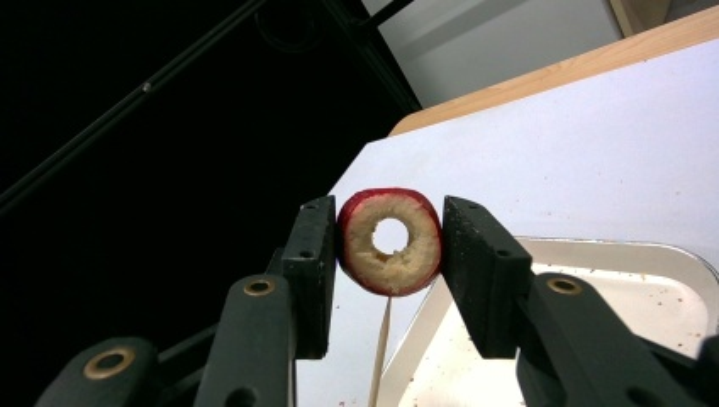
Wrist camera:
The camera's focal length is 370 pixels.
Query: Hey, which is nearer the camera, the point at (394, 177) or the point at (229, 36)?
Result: the point at (394, 177)
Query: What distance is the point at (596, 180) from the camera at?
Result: 257 mm
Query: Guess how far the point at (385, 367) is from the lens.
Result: 260 mm
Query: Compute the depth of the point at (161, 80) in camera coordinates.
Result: 1028 mm
